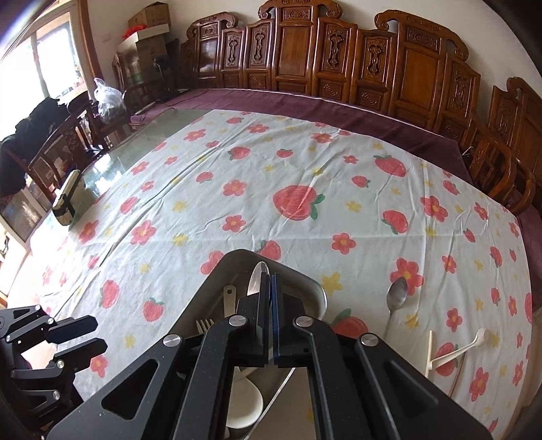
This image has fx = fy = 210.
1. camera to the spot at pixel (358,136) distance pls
Somewhere near 46.3 centimetres.
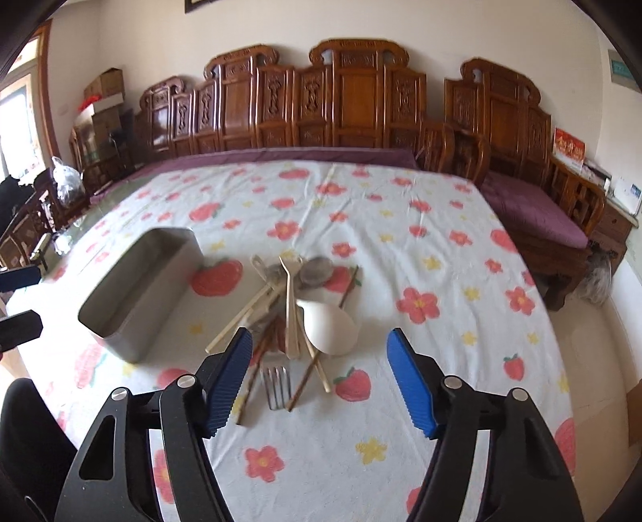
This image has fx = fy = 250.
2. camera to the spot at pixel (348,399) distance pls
Somewhere near 20.3 centimetres.
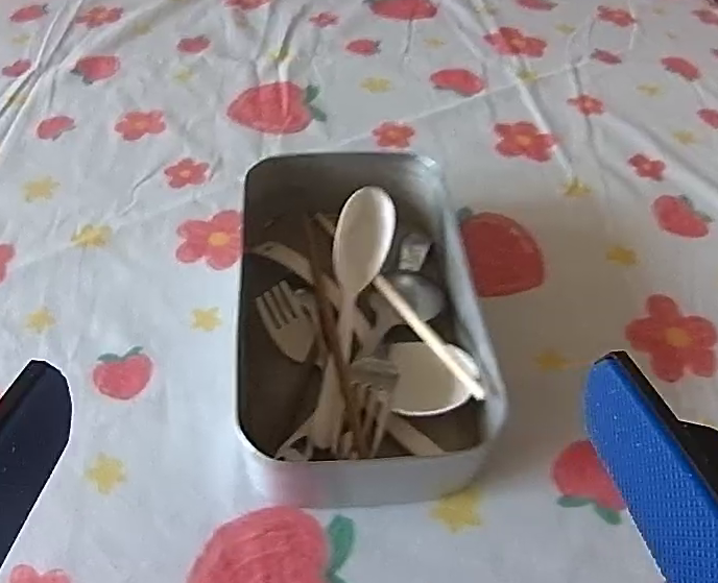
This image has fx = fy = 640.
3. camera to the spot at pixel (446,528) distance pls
Somewhere near 29.8 centimetres.
